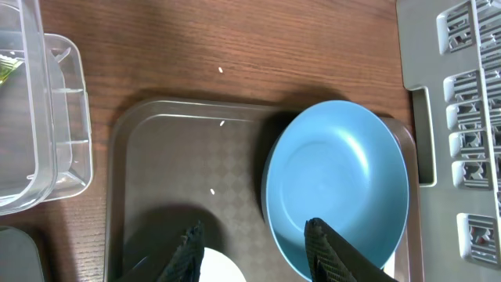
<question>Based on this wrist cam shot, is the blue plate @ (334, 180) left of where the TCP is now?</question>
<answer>No</answer>
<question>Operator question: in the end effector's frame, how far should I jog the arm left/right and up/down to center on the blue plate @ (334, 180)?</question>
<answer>4.2 inches right, 4.6 inches down</answer>
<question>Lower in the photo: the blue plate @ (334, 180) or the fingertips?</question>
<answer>The fingertips</answer>
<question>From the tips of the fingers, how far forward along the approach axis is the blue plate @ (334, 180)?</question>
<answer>8.0 inches</answer>
